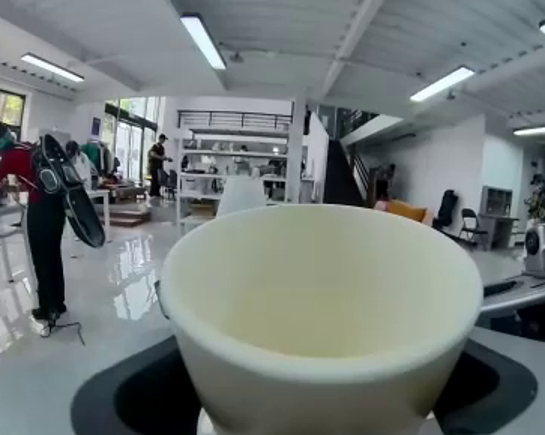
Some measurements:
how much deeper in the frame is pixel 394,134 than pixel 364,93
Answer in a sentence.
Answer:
Seen from the camera, pixel 394,134 lies further off than pixel 364,93 by about 1.33 m.
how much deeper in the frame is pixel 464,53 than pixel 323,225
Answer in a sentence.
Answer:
Seen from the camera, pixel 464,53 lies further off than pixel 323,225 by about 1.72 m.
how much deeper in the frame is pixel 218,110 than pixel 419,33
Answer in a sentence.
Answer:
Seen from the camera, pixel 218,110 lies further off than pixel 419,33 by about 2.83 m.
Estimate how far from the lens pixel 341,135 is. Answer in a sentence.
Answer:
The z-distance from the camera to pixel 341,135 is 5.26 m.
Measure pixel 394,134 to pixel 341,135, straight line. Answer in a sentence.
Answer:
Measured point to point, pixel 394,134 and pixel 341,135 are 1.45 m apart.
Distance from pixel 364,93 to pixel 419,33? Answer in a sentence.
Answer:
The segment joining pixel 419,33 and pixel 364,93 has a length of 2.01 m.
